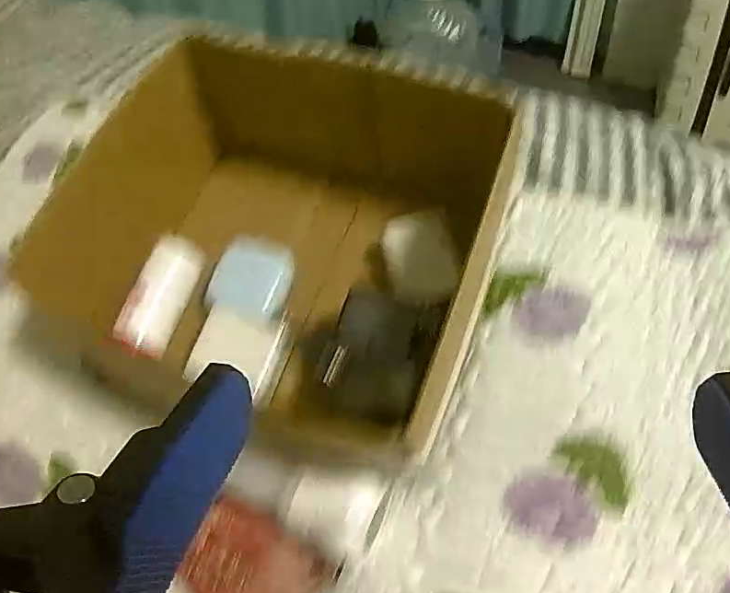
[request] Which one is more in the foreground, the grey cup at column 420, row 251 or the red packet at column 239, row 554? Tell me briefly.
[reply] The red packet, by the look of it.
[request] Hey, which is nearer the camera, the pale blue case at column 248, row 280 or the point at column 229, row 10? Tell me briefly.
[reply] the pale blue case at column 248, row 280
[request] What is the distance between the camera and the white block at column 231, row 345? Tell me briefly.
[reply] Around 12.3 inches.
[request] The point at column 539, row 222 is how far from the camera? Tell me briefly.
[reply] 14.1 inches or so.
